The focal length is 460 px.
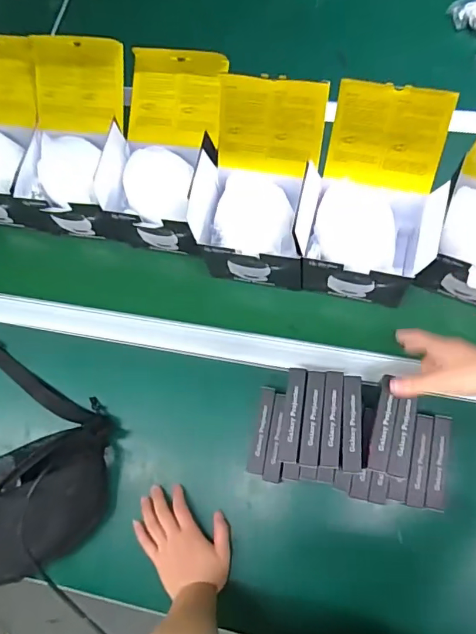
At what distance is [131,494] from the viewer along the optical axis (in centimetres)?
67.8

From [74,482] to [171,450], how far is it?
0.455ft

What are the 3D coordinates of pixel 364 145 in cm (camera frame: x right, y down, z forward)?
(16.8, -22.8, 60.8)

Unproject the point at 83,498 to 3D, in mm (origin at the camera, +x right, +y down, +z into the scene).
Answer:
(-216, 253, 642)

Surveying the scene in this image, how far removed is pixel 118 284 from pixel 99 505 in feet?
1.510

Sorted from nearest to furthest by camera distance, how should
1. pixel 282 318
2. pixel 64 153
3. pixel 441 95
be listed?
pixel 441 95, pixel 64 153, pixel 282 318

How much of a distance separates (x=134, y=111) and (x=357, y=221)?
36.2cm

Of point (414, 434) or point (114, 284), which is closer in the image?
point (414, 434)

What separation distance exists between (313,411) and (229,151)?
375 mm

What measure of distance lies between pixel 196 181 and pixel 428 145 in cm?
30.3

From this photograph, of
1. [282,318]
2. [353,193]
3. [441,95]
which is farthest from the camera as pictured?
[282,318]

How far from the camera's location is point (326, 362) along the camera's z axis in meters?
0.740

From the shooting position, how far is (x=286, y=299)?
91.2cm

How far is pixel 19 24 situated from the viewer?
3.120 feet

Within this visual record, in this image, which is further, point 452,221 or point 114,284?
point 114,284

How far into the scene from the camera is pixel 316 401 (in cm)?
55.0

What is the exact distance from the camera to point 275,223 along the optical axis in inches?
25.47

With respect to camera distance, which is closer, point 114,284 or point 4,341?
point 4,341

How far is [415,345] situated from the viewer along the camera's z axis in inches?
23.04

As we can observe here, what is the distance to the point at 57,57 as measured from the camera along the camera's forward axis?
0.659 meters

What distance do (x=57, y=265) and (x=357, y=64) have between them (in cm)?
67.2

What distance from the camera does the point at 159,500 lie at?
63.3cm

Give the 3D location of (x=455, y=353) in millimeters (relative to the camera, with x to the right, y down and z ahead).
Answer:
(237, 40, 494)
